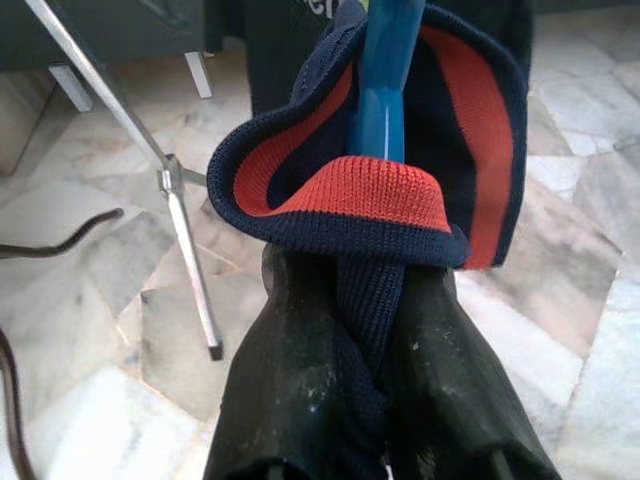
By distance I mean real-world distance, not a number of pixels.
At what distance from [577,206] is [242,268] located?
0.823m

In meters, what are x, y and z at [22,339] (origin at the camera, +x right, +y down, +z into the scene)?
(-0.642, 0.207, 0.856)

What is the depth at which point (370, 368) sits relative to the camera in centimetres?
6.2

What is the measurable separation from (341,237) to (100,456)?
0.870 metres

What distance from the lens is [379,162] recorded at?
0.212 ft

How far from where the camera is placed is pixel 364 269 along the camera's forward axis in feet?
0.207

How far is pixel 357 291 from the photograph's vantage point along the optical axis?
0.064 metres

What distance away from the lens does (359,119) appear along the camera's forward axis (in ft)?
0.298

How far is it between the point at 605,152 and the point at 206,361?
1.133 m

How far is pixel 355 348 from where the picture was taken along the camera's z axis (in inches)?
2.47

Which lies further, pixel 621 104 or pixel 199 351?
pixel 621 104

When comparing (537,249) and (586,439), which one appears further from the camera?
(537,249)

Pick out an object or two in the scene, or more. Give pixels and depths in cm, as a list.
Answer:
- navy collar (370, 200): 6.3 cm

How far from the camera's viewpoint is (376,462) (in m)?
0.062

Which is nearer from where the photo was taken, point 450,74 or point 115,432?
point 450,74

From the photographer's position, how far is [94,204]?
105.4 cm

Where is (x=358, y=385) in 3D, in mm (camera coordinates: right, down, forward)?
(6, 21, 60)

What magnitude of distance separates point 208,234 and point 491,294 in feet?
2.177
